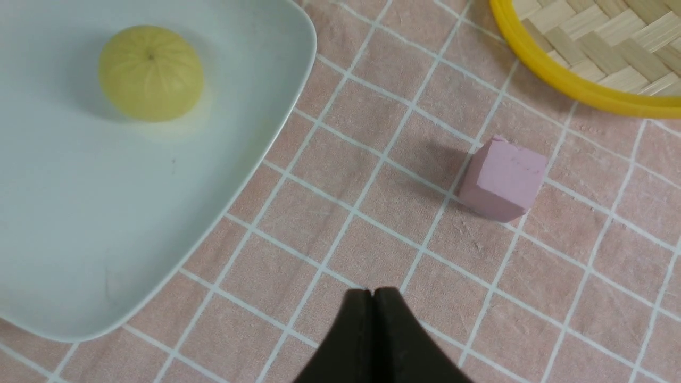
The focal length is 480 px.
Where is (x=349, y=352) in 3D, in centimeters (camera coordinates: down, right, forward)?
(2.7, 0.0, 8.5)

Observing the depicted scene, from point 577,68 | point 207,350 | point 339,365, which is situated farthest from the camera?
point 577,68

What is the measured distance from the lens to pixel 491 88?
32.8 cm

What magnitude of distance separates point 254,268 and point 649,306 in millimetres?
244

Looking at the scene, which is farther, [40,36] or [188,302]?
[40,36]

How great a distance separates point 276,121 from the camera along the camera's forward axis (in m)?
0.29

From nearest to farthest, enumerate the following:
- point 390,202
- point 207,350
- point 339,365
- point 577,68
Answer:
point 339,365 → point 207,350 → point 390,202 → point 577,68

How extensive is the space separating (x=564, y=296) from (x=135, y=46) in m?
0.29

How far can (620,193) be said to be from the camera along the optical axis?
1.039 ft

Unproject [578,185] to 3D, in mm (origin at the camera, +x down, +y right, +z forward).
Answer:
(-10, 148, 315)

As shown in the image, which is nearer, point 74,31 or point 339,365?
point 339,365

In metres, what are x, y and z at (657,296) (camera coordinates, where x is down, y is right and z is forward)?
(0.059, 0.191, 0.302)

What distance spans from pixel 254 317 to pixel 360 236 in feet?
0.26

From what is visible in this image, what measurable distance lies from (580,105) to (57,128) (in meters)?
0.34

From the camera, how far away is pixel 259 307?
0.913ft

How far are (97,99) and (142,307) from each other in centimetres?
13.1

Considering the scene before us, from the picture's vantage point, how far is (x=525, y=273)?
298 mm

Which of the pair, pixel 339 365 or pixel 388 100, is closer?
pixel 339 365

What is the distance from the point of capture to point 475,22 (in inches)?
13.40

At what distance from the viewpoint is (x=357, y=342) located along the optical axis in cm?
8.8

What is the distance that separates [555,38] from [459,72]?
0.07 m

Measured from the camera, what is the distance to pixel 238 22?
316mm

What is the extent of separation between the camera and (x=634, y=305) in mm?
299
